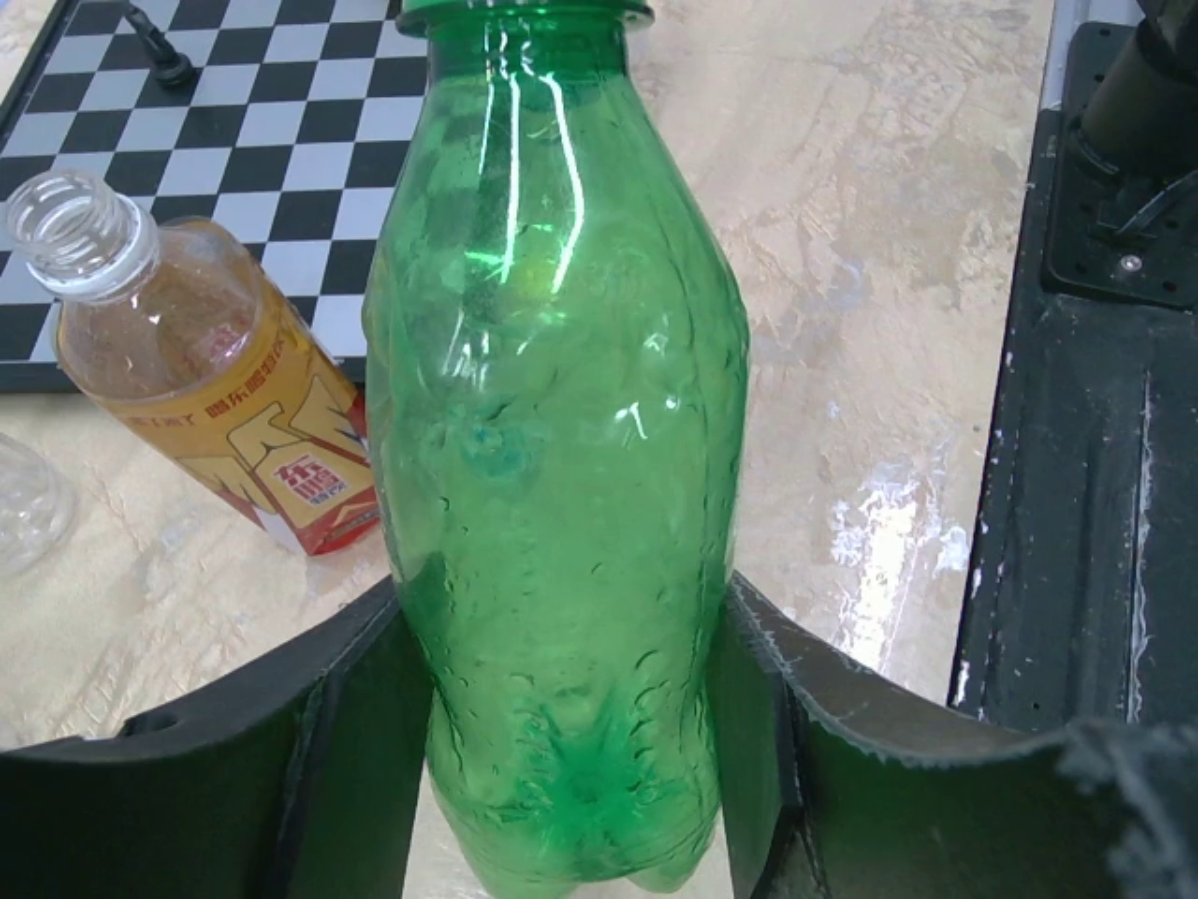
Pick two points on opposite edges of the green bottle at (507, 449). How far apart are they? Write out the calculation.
Physical span ≈ 5.1 cm
Endpoints: (371, 449), (740, 449)
Span in pixels = 740 - 371 = 369 px
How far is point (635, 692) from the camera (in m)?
0.106
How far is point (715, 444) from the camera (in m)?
0.098
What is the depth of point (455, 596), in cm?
9.9
